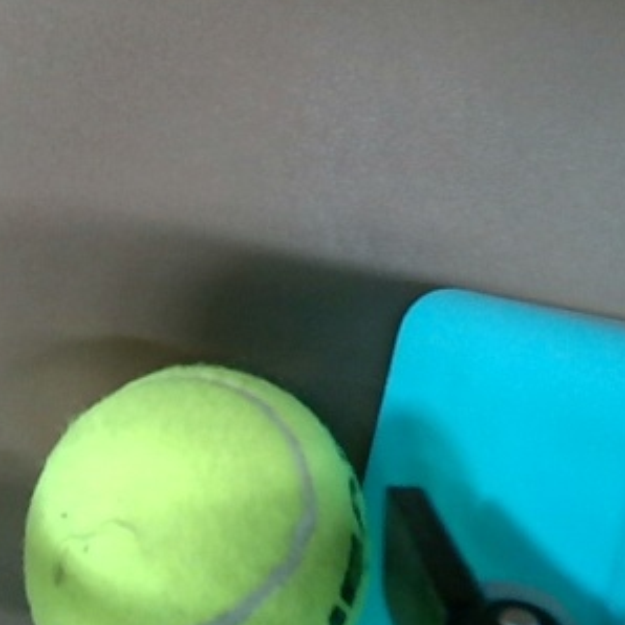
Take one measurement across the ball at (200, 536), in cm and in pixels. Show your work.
True size: about 5.9 cm
Edges: (26, 536), (363, 536)
Apparent size = 363 - 26 = 337 px
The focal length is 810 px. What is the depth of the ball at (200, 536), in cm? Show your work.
Distance = focal length * true size / apparent size = 810 * 5.9 / 337 = 14.2 cm
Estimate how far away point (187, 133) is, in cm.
18.1
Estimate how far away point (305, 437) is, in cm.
14.5
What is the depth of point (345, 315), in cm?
19.5
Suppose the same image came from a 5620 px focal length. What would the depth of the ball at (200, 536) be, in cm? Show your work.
Distance = focal length * true size / apparent size = 5620 * 5.9 / 337 = 98.4 cm
